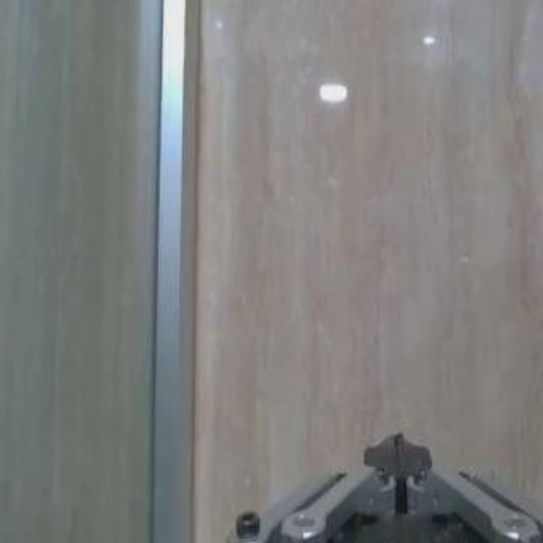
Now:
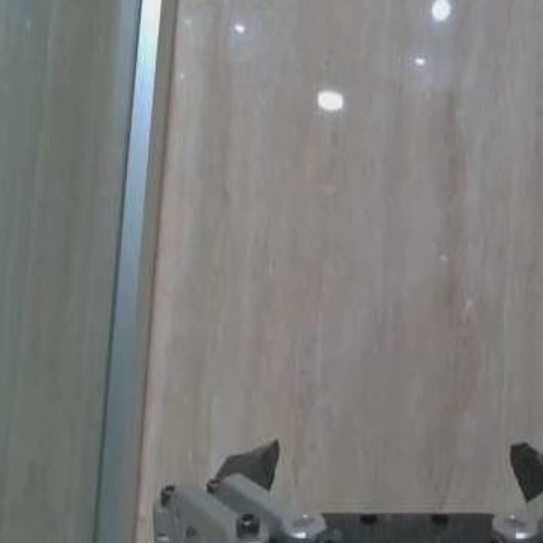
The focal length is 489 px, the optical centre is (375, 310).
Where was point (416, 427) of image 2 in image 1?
[496, 425]
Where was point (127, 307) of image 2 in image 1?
[170, 325]
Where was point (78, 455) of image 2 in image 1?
[128, 497]
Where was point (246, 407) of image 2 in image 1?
[306, 423]
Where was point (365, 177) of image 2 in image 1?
[422, 152]
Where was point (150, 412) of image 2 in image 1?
[201, 438]
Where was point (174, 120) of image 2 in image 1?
[206, 111]
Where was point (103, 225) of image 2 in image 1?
[139, 235]
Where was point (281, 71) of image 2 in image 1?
[321, 43]
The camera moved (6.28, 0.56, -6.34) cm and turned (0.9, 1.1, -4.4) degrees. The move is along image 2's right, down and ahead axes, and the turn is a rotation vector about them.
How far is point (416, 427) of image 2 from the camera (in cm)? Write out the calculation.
In image 1: (496, 425)
Lens distortion: small, but non-square pixels can throw off triangulation
Estimated depth ≈ 59.5 cm
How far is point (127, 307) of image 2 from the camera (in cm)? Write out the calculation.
In image 1: (170, 325)
Lens distortion: small
With the camera's turn undone = (170, 325) rotated by (-0.9, -1.1, 4.4) degrees = (158, 317)
Parallax in x = 158 - 127 = 31 px
Pixels from centre = 158 - 375 = -217 px
Depth = (focal length × move right - pixels from centre × move ahead) / parallax = (489 × 6.28 - (-217) × (-6.34)) / 31 = (3070.92 - 1375.78) / 31 = 1695.14 / 31 = 54.7 cm
